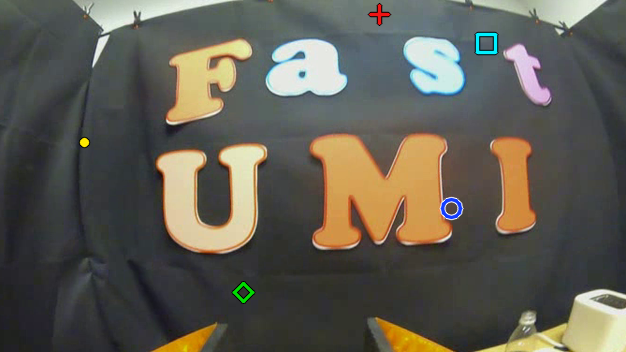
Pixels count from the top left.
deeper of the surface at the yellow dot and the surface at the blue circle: surface at the yellow dot
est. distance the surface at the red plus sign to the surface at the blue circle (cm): 66
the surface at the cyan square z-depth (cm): 73
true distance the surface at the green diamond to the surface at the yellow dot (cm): 77
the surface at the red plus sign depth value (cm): 77
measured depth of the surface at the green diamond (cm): 69
